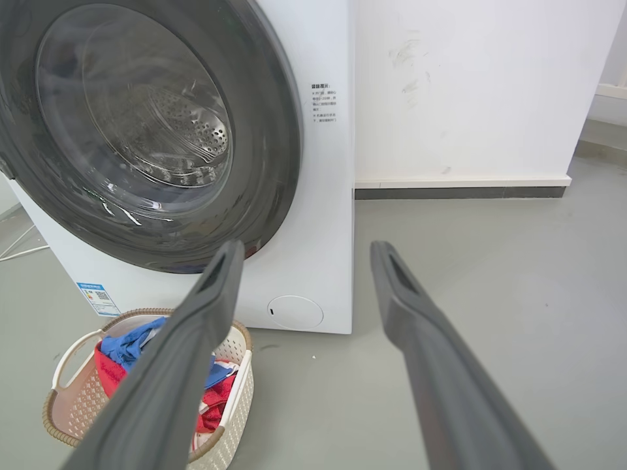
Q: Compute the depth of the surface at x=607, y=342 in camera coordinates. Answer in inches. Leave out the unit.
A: 25
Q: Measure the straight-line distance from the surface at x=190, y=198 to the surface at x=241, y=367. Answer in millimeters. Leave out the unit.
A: 285
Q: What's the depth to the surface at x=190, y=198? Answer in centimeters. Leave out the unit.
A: 53
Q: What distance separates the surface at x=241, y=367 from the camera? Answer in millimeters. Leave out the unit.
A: 476
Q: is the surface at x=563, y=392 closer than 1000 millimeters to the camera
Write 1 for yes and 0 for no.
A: 1
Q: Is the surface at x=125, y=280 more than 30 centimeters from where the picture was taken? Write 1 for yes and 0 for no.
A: 1
